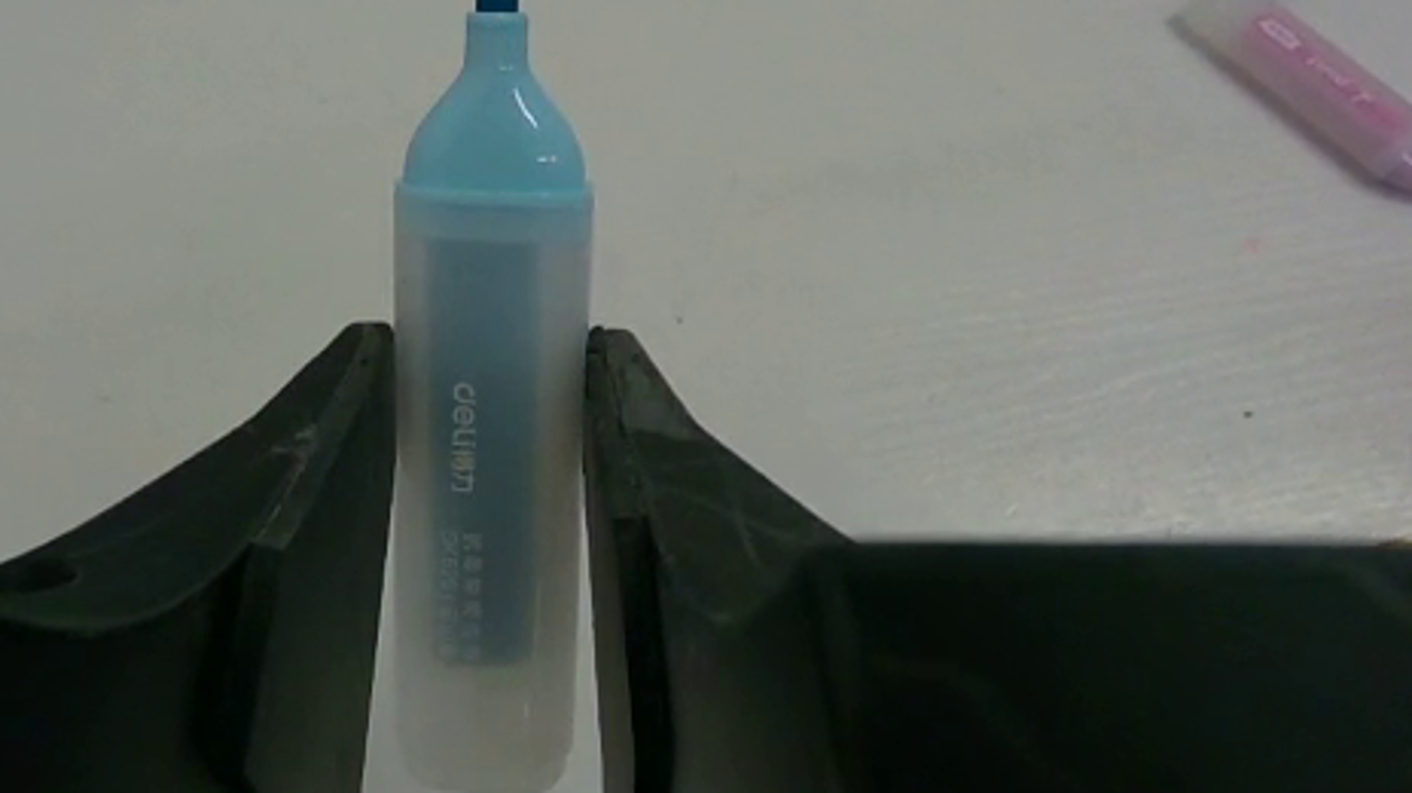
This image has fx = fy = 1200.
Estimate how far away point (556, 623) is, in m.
0.148
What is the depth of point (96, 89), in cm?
45.0
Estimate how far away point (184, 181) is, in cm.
42.6
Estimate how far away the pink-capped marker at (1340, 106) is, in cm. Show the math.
Real size: about 2.3 cm
Edges: (1318, 135), (1367, 73)
Size in pixels = sqrt((1367 - 1318)^2 + (135 - 73)^2) = 79 px
Depth = focal length * real size / size in pixels = 1200 * 2.3 / 79 = 34.9 cm
